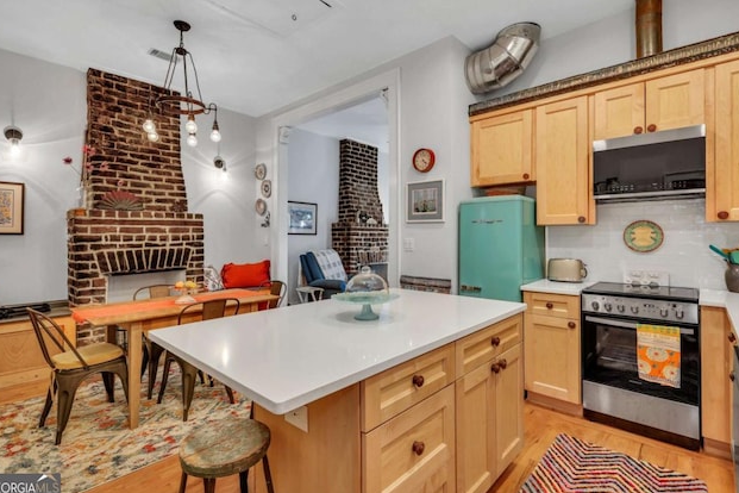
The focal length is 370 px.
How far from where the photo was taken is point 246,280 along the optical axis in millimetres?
4617

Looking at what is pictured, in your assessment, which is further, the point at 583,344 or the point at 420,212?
the point at 420,212

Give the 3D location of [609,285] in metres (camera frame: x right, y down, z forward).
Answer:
(1.79, 0.29, 2.79)

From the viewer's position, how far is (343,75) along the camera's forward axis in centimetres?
387

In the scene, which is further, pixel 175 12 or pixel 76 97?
pixel 76 97

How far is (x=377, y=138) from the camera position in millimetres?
6560

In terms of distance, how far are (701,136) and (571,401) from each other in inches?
74.8

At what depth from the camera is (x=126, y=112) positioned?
3.97m

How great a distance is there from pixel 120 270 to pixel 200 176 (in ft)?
5.10

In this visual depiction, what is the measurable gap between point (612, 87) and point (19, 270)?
207 inches

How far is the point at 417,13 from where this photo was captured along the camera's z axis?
111 inches

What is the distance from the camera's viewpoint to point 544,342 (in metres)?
2.73

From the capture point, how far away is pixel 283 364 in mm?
1115

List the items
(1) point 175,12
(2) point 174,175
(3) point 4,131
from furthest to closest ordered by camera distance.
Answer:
(2) point 174,175
(3) point 4,131
(1) point 175,12

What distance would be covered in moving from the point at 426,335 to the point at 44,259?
13.3 feet

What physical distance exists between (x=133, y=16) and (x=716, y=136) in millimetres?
4129

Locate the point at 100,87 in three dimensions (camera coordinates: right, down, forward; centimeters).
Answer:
(-277, -164, 378)

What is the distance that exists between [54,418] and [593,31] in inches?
194

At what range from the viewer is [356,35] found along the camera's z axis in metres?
3.12

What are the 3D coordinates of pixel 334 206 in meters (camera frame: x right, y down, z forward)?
(-0.61, -0.70, 6.55)

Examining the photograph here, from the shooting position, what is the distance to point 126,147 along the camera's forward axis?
3.97m

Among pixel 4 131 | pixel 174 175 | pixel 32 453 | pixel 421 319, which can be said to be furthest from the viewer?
pixel 174 175
